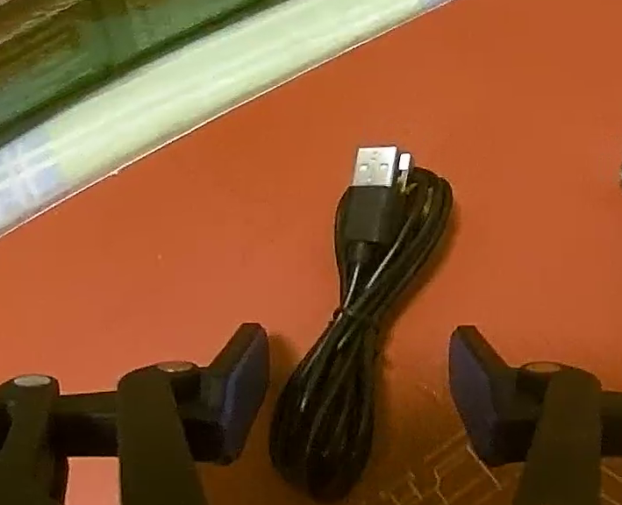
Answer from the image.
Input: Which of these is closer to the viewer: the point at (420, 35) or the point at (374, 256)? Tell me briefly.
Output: The point at (374, 256), I think.
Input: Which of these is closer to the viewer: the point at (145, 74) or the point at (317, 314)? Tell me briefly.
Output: The point at (317, 314), I think.
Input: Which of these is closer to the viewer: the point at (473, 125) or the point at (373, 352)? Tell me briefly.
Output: The point at (373, 352), I think.
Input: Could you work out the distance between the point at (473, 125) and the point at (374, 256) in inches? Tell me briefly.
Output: Looks like 2.8 inches.
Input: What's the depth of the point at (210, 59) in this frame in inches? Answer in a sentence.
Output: It's about 9.0 inches away.
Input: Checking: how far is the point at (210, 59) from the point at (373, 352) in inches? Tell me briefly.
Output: Straight line: 4.9 inches.
